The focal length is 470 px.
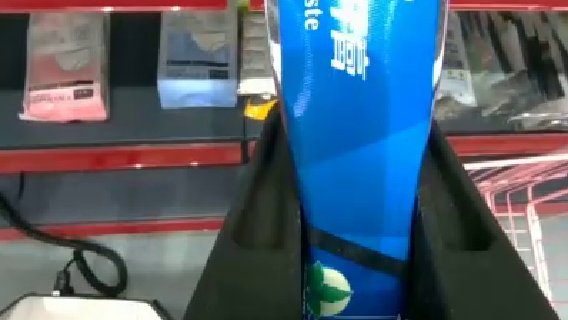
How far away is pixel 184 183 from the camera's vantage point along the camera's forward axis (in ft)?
3.58

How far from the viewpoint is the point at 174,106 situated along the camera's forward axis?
730mm

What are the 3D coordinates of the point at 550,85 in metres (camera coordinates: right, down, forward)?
(0.432, -0.120, 0.720)

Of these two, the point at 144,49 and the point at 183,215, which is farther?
the point at 183,215

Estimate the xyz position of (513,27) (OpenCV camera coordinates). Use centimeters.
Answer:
(38.4, -22.0, 74.2)

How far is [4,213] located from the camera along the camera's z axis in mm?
1035

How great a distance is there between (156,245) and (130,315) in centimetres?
20.5

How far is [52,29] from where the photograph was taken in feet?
2.38

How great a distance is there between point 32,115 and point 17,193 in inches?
17.90

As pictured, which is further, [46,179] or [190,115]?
[46,179]

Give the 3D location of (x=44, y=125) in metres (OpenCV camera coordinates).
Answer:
(-0.360, -0.054, 0.719)

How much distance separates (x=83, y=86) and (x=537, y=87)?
2.297ft

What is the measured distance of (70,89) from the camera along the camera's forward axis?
697 mm

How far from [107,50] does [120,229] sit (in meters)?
0.51

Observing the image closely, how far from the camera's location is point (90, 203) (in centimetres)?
107.8

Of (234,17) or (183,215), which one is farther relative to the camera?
(183,215)

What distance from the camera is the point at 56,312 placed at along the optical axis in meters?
0.99

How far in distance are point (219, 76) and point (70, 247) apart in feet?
2.21

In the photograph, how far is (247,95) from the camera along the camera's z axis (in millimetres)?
728

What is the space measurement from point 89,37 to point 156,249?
59.8 cm

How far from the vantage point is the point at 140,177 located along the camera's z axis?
3.575 ft
